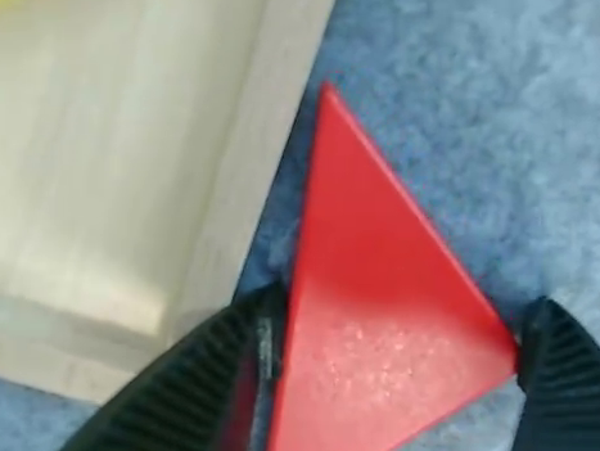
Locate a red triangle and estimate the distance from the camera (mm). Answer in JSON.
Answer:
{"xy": [371, 312], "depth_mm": 110}

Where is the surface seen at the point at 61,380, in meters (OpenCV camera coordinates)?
(-0.047, 0.030, 0.119)

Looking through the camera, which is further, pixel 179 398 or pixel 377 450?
pixel 377 450

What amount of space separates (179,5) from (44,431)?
97 millimetres

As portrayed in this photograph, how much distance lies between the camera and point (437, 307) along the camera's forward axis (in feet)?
0.356

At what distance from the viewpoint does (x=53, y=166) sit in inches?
4.32

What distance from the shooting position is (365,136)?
10.1cm

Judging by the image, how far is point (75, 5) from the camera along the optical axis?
9.9cm

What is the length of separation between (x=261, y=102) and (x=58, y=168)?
0.041m

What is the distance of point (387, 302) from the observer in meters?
0.109

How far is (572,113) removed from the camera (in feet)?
0.336

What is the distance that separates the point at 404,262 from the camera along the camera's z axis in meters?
0.106

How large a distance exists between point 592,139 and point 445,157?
0.027 metres

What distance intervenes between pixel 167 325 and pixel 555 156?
83 mm

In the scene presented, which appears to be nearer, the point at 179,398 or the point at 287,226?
the point at 179,398

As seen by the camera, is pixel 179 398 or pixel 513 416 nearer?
pixel 179 398

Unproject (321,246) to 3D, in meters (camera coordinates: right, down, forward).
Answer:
(0.004, 0.004, 0.106)

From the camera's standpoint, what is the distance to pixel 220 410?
9.0cm
